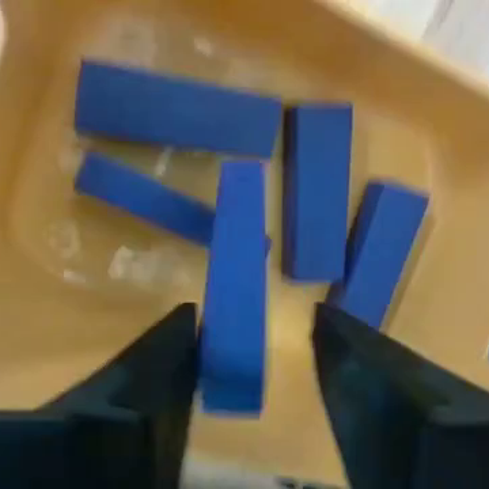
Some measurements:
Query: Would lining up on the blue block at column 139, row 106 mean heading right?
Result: No.
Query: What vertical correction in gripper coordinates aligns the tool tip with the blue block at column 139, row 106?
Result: 1.9 inches up.
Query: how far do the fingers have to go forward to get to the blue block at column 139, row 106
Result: Approx. 2.7 inches.
